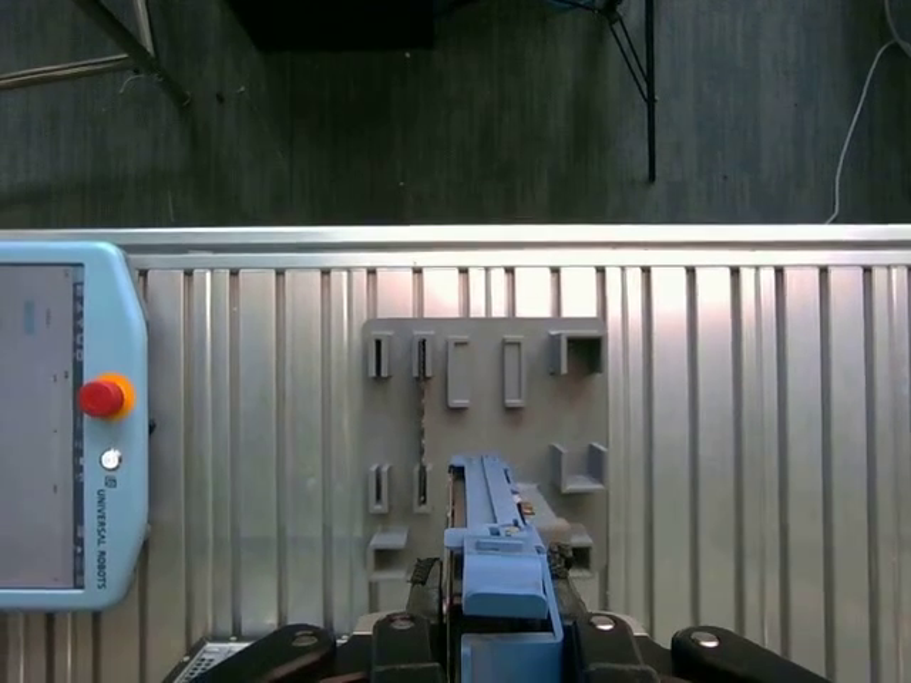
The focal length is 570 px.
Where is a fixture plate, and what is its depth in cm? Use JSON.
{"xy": [484, 413], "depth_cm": 47.5}
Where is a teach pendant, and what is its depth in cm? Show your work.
Pixel: (57, 429)
Edge pixels: (74, 242), (74, 609)
Size in pixels = 609 - 242 = 367 px
Physical size ~ 29.0 cm
Depth = focal length * physical size / size in pixels = 570 * 29.0 / 367 = 45.0 cm
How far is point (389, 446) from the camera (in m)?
0.47
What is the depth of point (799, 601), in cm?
48.9
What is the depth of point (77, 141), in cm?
130.2
